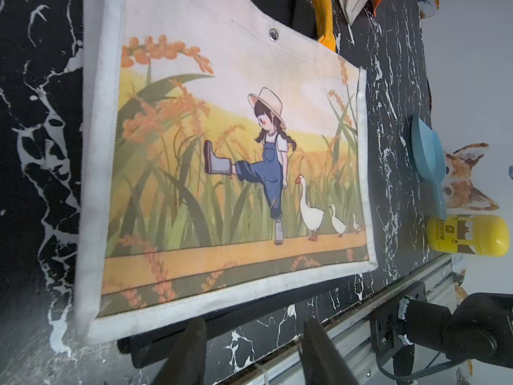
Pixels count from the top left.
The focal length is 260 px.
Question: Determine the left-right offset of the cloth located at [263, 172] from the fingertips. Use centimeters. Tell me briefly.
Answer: Roughly 0.7 cm to the right.

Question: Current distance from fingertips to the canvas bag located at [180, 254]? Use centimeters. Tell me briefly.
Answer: Around 10.3 cm to the canvas bag located at [180, 254].

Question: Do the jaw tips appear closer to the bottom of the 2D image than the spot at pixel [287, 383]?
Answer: No.

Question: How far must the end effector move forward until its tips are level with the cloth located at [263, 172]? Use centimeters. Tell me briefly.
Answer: 15.9 cm in the pointing direction.

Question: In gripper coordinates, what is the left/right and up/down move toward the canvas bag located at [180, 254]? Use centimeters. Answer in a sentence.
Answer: To center the canvas bag located at [180, 254] on the tool axis, the gripper moves 5.3 cm to the left and 3.5 cm down.

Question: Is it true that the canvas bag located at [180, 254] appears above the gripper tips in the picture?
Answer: Yes.

